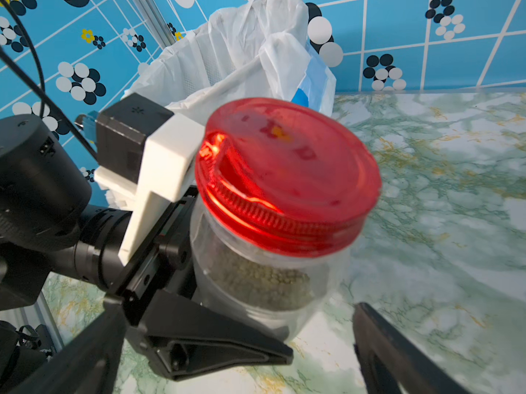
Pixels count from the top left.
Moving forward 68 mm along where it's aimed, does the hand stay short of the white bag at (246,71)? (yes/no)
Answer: yes
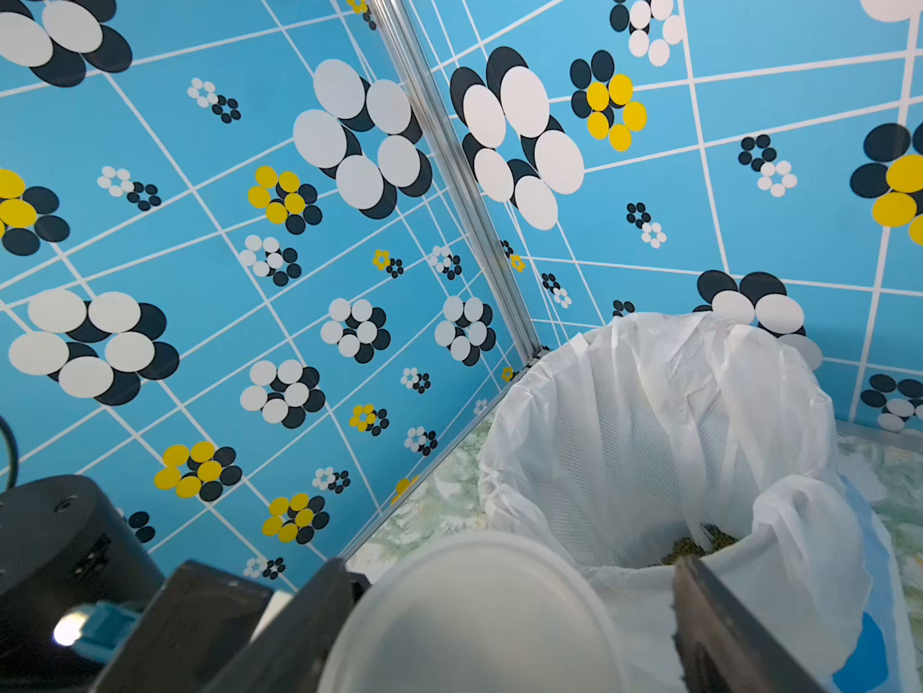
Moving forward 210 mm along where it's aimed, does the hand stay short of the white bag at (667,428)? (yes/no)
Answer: yes
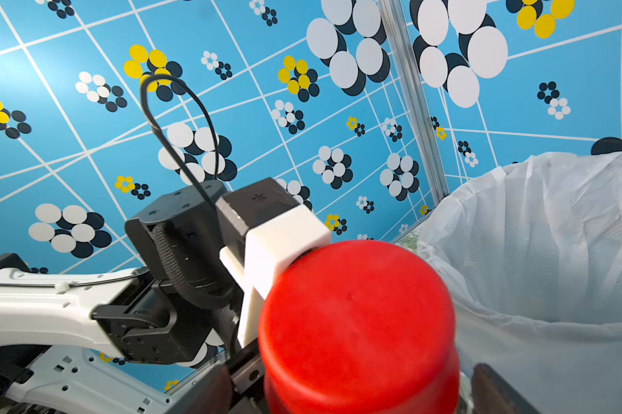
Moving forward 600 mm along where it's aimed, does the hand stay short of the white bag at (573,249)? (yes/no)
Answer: no
